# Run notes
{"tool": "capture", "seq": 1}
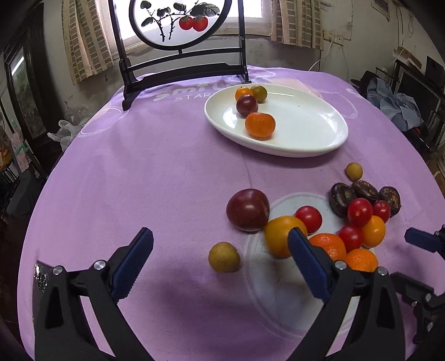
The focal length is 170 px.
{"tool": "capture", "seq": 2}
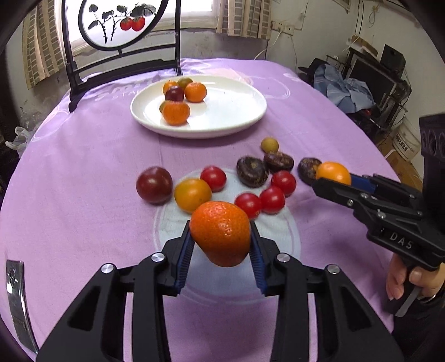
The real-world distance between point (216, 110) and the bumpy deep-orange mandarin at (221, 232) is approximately 27 centimetres.
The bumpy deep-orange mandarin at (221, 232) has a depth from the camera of 9 centimetres.
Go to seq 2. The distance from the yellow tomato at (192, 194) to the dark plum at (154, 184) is 4 centimetres.
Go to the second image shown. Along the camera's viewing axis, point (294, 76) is 51 centimetres out.
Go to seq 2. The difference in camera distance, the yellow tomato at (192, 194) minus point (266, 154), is -6 centimetres.
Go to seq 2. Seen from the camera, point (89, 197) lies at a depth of 18 centimetres.
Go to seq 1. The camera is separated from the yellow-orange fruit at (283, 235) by 13 centimetres.
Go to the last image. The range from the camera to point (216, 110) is 31 centimetres.
